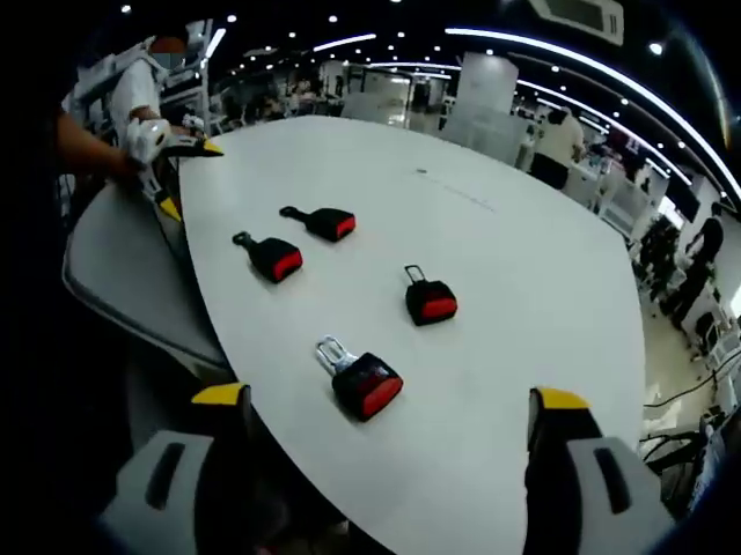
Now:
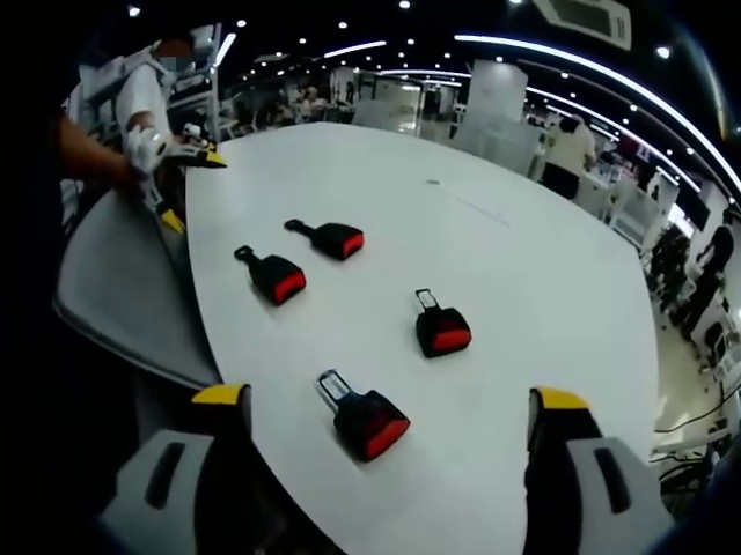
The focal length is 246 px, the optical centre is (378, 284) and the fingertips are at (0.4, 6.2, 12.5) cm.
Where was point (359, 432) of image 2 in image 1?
[356, 391]
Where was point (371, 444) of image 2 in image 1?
[367, 402]
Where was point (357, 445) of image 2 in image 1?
[354, 405]
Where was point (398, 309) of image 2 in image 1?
[389, 284]
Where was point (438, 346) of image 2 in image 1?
[426, 314]
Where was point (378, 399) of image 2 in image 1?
[372, 360]
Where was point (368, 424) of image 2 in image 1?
[364, 384]
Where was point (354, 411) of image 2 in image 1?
[350, 372]
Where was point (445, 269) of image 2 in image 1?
[433, 252]
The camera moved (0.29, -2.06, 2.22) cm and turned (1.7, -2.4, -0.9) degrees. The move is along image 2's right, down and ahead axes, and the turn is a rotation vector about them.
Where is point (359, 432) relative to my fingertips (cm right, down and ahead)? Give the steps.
Same point in image 1: (356, 391)
Lens distortion: too large to triangulate
Estimated depth ≈ 16.5 cm
Right of the camera ≈ -1.4 cm
Down from the camera ≈ 11.5 cm
Offset = (right, down, depth) − fingertips = (-1.4, 11.5, 16.5) − (0.4, 6.2, 12.5) = (-1.8, 5.3, 4.0) cm
Between the fingers? no
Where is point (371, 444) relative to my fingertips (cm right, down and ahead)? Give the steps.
Same point in image 1: (367, 402)
Lens distortion: too large to triangulate
Estimated depth ≈ 15.9 cm
Right of the camera ≈ -0.6 cm
Down from the camera ≈ 12.3 cm
Offset = (right, down, depth) − fingertips = (-0.6, 12.3, 15.9) − (0.4, 6.2, 12.5) = (-1.0, 6.1, 3.4) cm
Between the fingers? no
